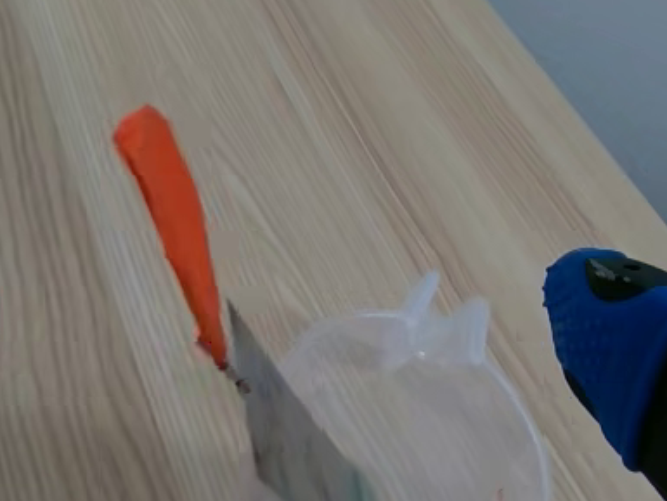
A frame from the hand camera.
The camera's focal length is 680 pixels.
Hey, which is nearer the camera, pixel (16, 257) or pixel (409, 132)? Answer in a sentence. -> I'd say pixel (16, 257).
pixel (468, 163) or pixel (418, 456) nearer to camera
Answer in a sentence. -> I'd say pixel (418, 456).
I'd like to know the distance between pixel (409, 132) and pixel (418, 456). Tell me briefly. -> 0.217 metres or so.
Could you estimate how far pixel (19, 281) is from the camera? Tell me briefly. -> Estimated at 0.277 metres.
Which of these is closer to the viewer: pixel (167, 85) or pixel (617, 181)? Answer in a sentence. -> Pixel (167, 85) is closer.
